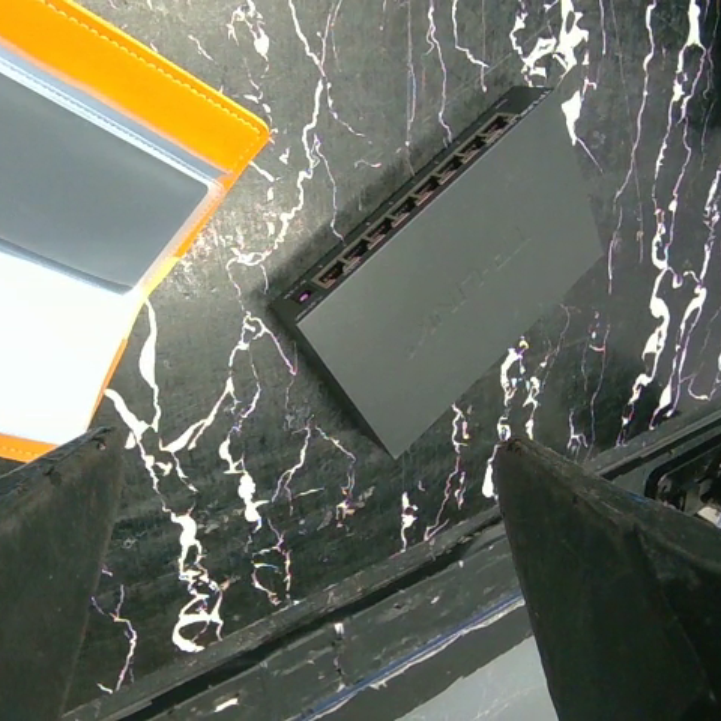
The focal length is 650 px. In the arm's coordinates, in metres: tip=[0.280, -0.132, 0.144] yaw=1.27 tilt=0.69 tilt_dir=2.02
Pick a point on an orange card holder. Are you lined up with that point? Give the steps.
Orange card holder: at (48, 60)
Going straight down, the gripper lands at: (146, 299)
Offset right in the picture ≈ -0.028 m
Offset up in the picture ≈ 0.081 m
Picture right, in the arm's axes = (cos(yaw), sin(yaw)) = (cos(1.27), sin(1.27)) = (0.296, 0.955)
Picture up, in the arm's axes = (-sin(yaw), cos(yaw)) = (-0.955, 0.296)
Move = offset right · picture right + offset up · picture up = -0.028 · (0.296, 0.955) + 0.081 · (-0.955, 0.296) = (-0.086, -0.003) m
New position = tip + move = (0.280, -0.132) + (-0.086, -0.003) = (0.194, -0.135) m
Distance to move = √((-0.086)² + (-0.003)²) = 0.086 m
Lined up (within 0.02 m)? 0.086 ≥ 0.02, so no
